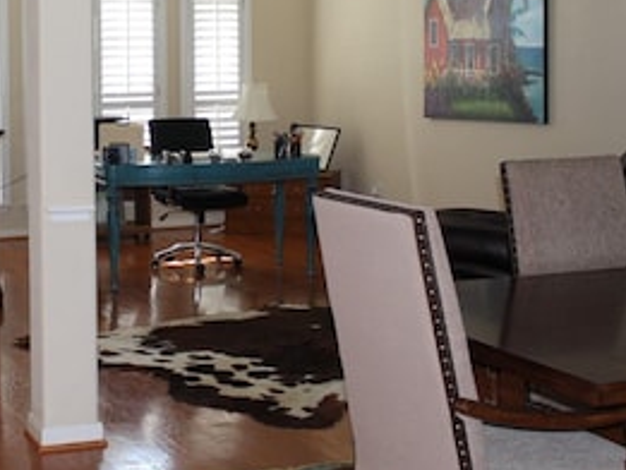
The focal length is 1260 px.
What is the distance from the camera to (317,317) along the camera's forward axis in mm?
6859

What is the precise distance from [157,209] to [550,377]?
24.7 ft

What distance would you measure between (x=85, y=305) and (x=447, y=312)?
2.06m

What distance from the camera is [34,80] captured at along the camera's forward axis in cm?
442

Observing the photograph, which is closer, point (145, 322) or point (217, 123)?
point (145, 322)

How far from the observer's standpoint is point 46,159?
4.41 metres

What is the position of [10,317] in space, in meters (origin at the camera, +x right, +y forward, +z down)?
(-1.64, 6.79, 0.45)

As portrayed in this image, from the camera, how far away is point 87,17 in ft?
14.4

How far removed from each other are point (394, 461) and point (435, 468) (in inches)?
7.2

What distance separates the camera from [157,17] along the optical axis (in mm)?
10099

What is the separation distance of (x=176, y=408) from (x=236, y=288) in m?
2.64

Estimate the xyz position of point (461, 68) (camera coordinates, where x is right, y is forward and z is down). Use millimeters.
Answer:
(1016, 8780, -1149)

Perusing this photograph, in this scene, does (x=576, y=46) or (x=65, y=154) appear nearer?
(x=65, y=154)

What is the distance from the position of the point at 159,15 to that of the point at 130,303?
3580mm

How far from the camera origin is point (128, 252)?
9114 mm

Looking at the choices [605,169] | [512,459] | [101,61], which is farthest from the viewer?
[101,61]

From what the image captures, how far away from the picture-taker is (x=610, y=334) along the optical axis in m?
3.32

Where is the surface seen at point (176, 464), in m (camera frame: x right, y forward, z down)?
(-0.48, 4.44, 0.79)

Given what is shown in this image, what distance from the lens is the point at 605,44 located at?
7620mm

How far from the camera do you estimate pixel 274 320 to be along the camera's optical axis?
267 inches

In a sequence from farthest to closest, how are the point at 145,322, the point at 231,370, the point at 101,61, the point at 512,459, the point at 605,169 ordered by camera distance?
the point at 101,61
the point at 145,322
the point at 231,370
the point at 605,169
the point at 512,459

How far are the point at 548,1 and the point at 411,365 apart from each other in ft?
18.1

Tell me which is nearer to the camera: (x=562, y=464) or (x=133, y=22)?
(x=562, y=464)
